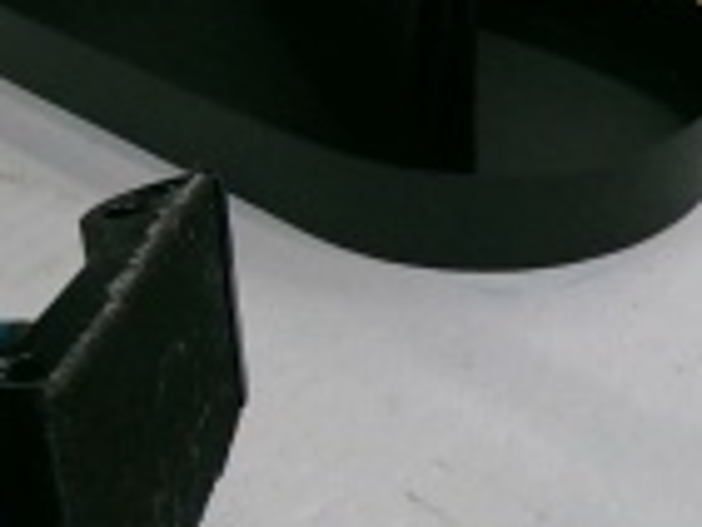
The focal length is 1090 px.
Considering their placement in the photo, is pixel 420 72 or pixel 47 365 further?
pixel 420 72

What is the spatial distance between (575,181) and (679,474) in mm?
81

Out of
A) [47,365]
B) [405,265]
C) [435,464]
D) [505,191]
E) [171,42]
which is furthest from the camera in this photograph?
[171,42]

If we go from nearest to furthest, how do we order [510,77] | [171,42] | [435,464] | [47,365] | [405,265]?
[47,365] → [435,464] → [405,265] → [510,77] → [171,42]

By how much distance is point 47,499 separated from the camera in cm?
8.1

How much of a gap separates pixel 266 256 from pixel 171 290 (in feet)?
0.632

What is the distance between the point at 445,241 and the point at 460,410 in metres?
0.054

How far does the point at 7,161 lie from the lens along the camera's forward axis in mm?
340

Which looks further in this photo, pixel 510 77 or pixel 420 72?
pixel 510 77

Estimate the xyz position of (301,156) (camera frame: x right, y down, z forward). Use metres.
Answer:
(-0.012, -0.028, 0.286)

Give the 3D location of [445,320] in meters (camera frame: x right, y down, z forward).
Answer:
(0.024, 0.014, 0.268)

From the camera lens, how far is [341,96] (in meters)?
0.356

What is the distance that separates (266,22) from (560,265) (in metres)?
0.178

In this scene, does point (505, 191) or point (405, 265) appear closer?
point (505, 191)

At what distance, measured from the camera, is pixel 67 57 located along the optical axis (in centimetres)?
34.4

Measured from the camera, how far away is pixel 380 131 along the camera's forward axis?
1.055ft

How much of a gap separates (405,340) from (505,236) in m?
0.039

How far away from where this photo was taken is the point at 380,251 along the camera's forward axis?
288 mm

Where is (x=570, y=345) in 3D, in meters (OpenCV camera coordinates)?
(0.053, 0.020, 0.258)

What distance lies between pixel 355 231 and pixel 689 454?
107mm

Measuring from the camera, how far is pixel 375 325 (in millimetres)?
268

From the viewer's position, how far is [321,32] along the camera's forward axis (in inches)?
14.43

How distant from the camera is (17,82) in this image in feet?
1.230
